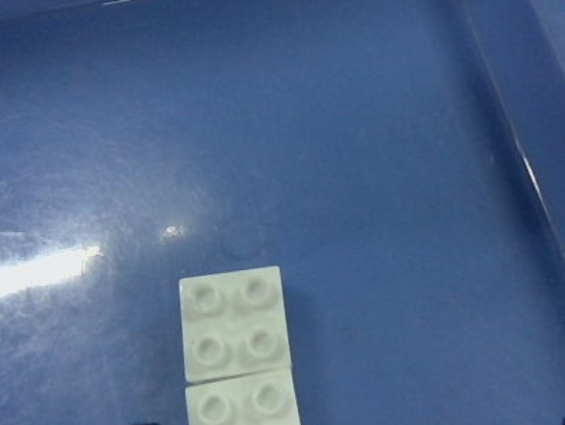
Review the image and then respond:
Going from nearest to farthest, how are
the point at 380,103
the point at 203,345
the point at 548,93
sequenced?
1. the point at 203,345
2. the point at 548,93
3. the point at 380,103

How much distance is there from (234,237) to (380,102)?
7.8 cm

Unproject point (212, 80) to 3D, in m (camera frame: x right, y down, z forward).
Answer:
(-0.027, -0.052, 0.258)

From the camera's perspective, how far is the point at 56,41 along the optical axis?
267 mm

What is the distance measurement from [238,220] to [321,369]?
0.198 ft

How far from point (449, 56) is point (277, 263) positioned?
10.9cm

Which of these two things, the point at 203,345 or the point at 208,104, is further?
the point at 208,104

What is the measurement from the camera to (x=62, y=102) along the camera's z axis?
0.843 ft

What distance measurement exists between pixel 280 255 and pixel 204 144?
53 millimetres

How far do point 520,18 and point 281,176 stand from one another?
0.345 ft

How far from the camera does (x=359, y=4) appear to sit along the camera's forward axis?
26.9 centimetres

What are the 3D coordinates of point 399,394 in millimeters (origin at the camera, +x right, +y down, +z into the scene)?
(38, 59, 213)

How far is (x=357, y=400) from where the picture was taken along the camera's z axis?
8.40 inches

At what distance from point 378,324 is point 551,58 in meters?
0.110

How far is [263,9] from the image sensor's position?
27.0 cm

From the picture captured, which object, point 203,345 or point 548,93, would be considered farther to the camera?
point 548,93

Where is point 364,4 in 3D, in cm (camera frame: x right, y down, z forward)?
(3.4, -8.6, 26.9)

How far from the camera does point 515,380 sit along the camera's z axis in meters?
0.213

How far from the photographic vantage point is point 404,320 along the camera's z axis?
22.2 cm

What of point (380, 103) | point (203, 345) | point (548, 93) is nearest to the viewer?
point (203, 345)

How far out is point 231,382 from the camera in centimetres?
19.8

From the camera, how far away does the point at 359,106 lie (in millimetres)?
252

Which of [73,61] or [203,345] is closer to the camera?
[203,345]
